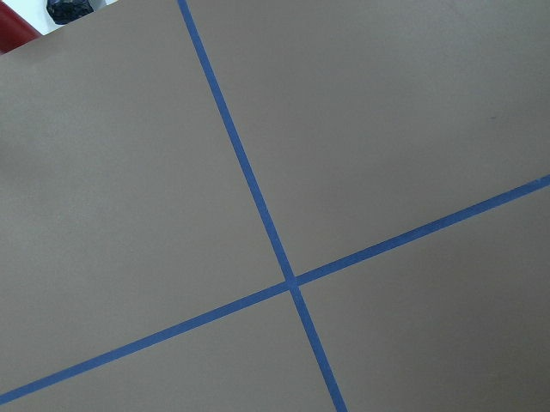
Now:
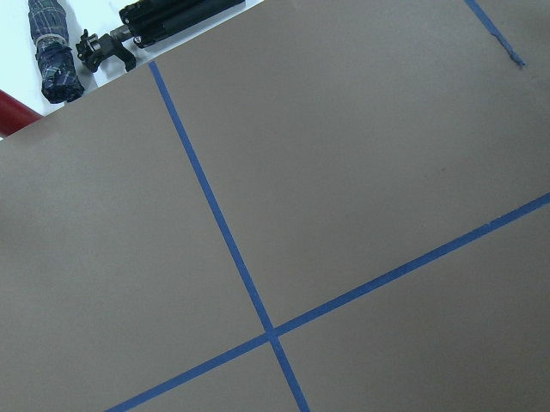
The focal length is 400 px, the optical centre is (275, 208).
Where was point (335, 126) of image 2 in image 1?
[377, 62]
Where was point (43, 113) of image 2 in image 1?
[45, 33]
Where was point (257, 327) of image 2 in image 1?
[276, 275]
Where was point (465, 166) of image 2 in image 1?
[518, 116]
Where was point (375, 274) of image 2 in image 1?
[411, 226]
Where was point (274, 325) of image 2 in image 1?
[295, 274]
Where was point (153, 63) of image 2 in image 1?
out of view
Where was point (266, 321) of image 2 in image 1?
[287, 269]
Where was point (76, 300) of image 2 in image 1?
[78, 235]
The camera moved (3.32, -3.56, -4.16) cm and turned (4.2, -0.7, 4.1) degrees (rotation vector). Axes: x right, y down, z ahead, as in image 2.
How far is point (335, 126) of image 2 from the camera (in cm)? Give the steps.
In image 1: (377, 62)
Lens distortion: small
With the camera's turn undone = (377, 62) rotated by (-4.2, 0.7, -4.1) degrees = (370, 87)
Disparity in y = 87 - 126 = -39 px
Pixels from centre = 87 - 208 = -121 px
Depth = (focal length × move down - pixels from centre × move ahead) / disparity = (400 × (-3.56) - (-121) × (-4.16)) / (-39) = (-1424 - 503.36) / (-39) = -1927.36 / (-39) = 49.4 cm
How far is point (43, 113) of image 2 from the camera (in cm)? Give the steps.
In image 1: (45, 33)
Lens distortion: small
With the camera's turn undone = (45, 33) rotated by (-4.2, 0.7, -4.1) degrees = (47, 84)
Disparity in y = 84 - 113 = -29 px
Pixels from centre = 84 - 208 = -124 px
Depth = (focal length × move down - pixels from centre × move ahead) / disparity = (400 × (-3.56) - (-124) × (-4.16)) / (-29) = (-1424 - 515.84) / (-29) = -1939.84 / (-29) = 66.9 cm
